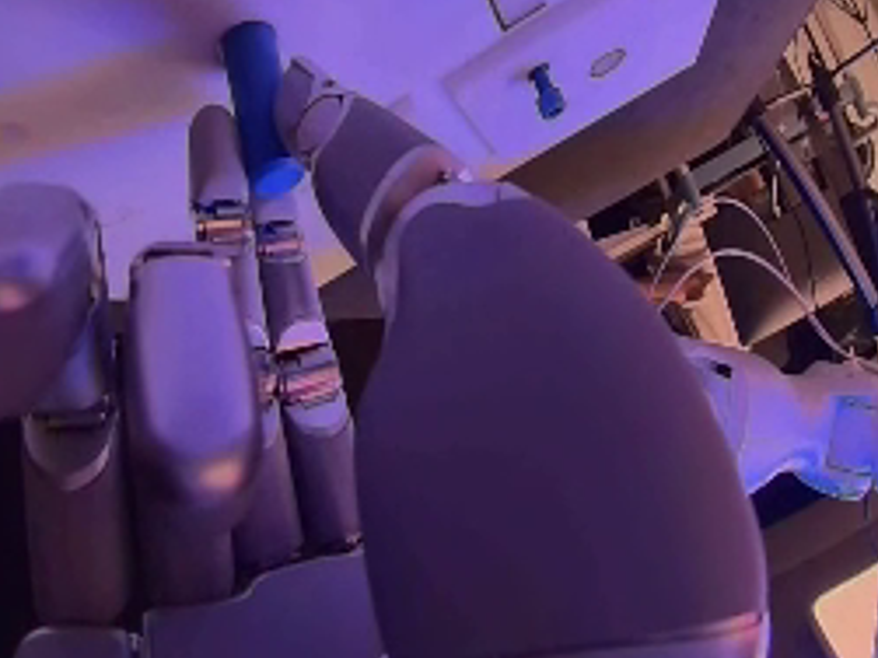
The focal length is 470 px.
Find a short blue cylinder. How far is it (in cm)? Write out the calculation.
Pixel: (253, 50)
Edge pixels: (243, 22), (278, 194)
Size in the image = √((278 − 243)² + (194 − 22)²) = 176 px
True size ≈ 4.5 cm
Distance = focal length × true size ÷ size in the image = 470 × 4.5 ÷ 176 = 12.0 cm
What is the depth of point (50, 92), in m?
0.123
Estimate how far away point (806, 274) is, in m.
1.111
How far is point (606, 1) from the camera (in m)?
0.184
